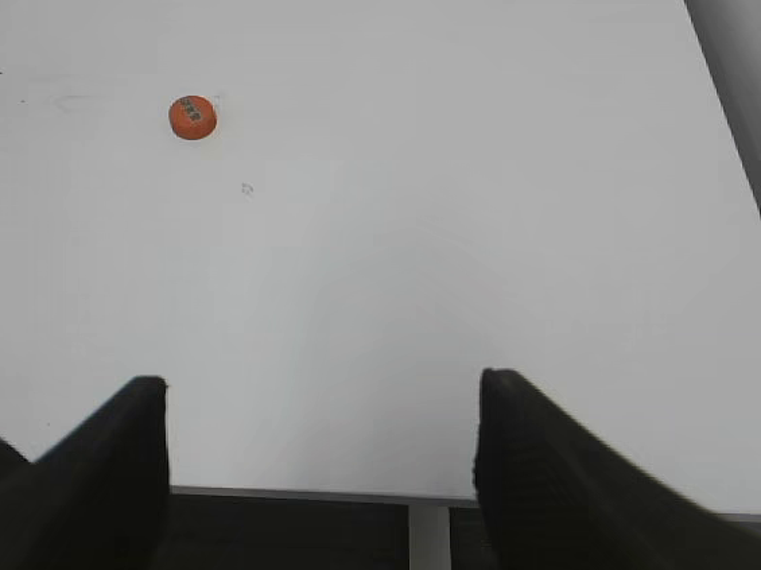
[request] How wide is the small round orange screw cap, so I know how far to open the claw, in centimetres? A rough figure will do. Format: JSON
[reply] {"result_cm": 3}
